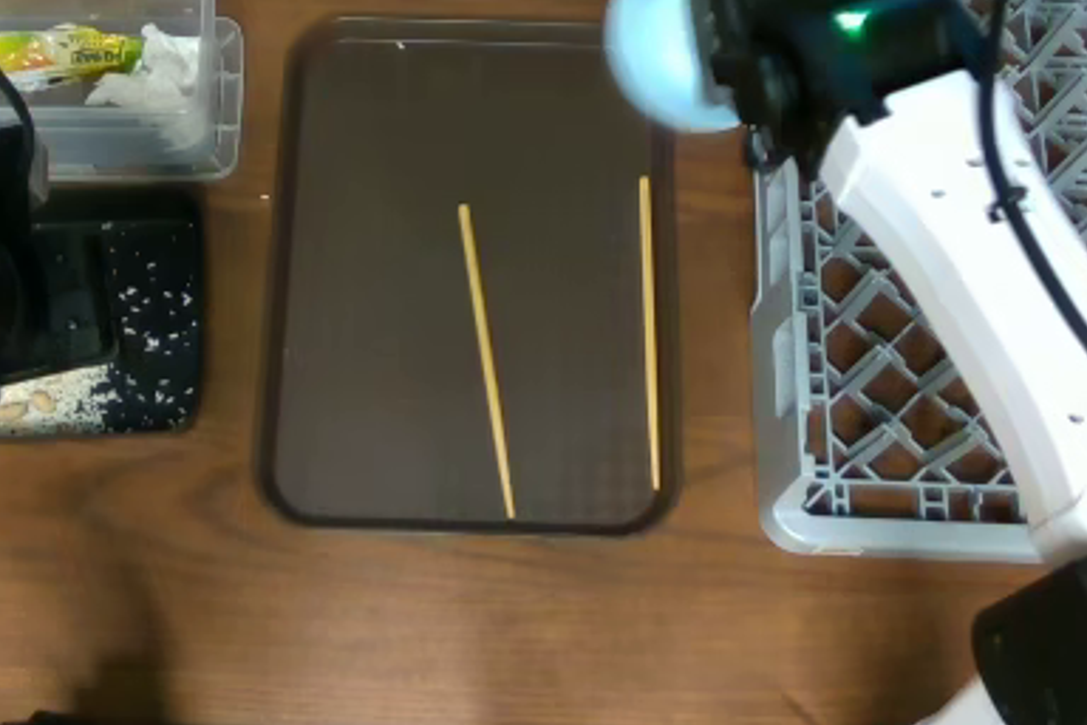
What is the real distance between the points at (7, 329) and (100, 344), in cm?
4.7
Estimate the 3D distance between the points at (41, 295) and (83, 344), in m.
0.030
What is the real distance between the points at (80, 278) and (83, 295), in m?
0.008
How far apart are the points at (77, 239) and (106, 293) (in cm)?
3.2
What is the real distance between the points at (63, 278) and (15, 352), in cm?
4.1
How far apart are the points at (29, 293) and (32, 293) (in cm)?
0.3
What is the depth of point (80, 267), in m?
0.616
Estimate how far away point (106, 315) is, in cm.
63.3
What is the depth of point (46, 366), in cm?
61.8
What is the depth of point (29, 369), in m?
0.619
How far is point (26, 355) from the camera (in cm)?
61.3
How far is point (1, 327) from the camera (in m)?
0.573
